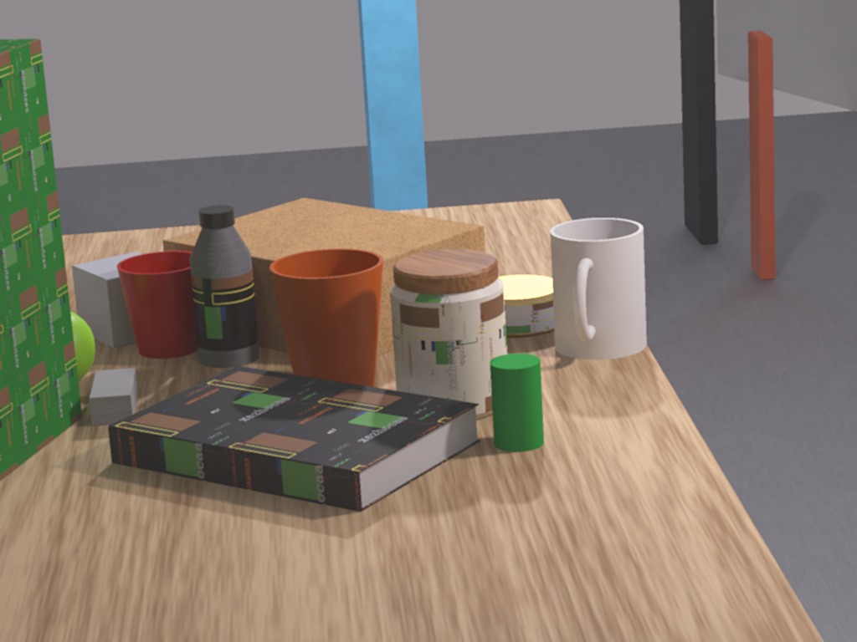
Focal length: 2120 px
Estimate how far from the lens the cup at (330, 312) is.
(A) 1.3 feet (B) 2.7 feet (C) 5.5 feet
C
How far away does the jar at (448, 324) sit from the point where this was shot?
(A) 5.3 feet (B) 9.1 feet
A
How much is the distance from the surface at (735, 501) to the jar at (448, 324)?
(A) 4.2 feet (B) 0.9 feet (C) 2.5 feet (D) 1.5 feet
B
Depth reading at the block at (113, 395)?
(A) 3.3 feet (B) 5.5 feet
B
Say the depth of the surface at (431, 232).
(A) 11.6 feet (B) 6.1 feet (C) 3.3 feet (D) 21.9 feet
B
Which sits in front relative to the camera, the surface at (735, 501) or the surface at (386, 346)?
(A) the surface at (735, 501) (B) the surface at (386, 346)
A
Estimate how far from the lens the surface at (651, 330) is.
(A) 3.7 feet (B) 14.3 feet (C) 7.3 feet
B
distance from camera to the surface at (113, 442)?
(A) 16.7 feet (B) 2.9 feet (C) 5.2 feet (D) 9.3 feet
C
